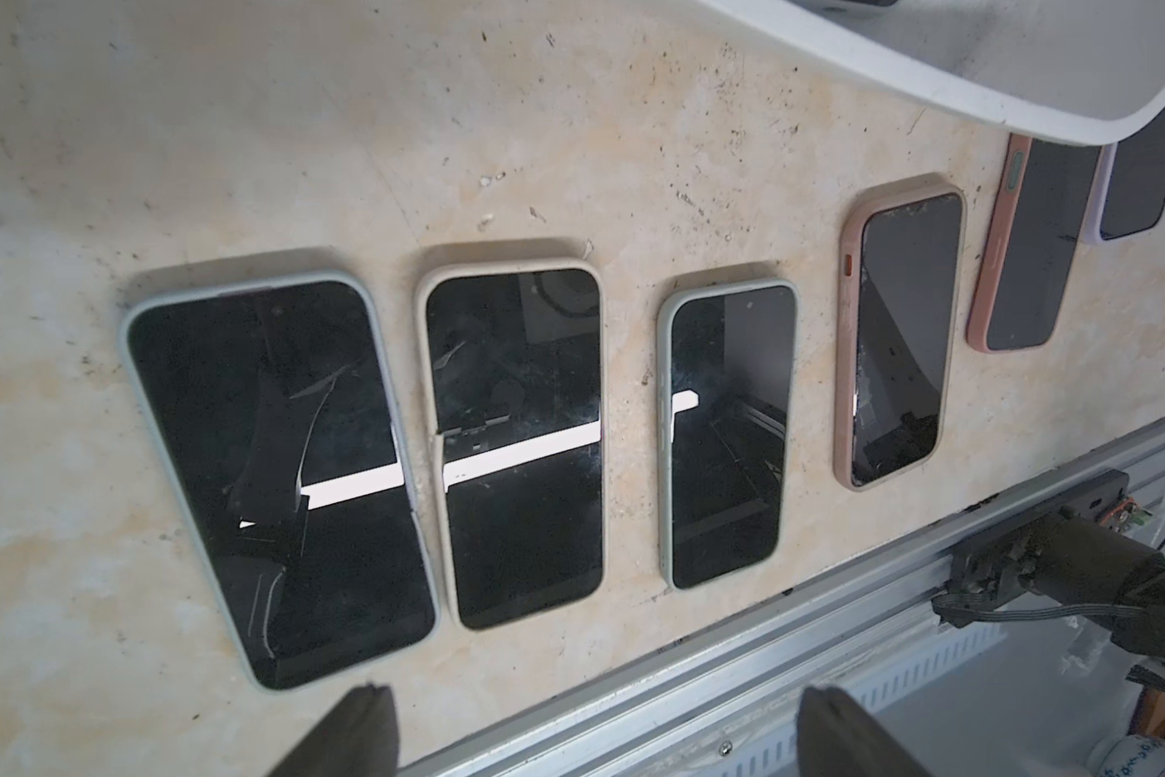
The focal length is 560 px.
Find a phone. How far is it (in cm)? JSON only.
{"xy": [906, 221], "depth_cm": 27.8}
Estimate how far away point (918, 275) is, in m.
0.292
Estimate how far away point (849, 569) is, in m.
0.362
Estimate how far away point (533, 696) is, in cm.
28.1
